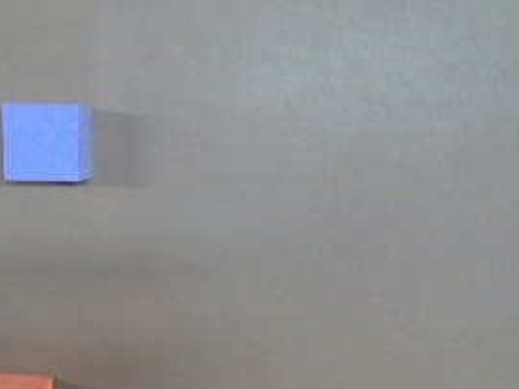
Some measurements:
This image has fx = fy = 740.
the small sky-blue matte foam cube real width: 7 cm.
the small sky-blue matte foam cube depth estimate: 58 cm.
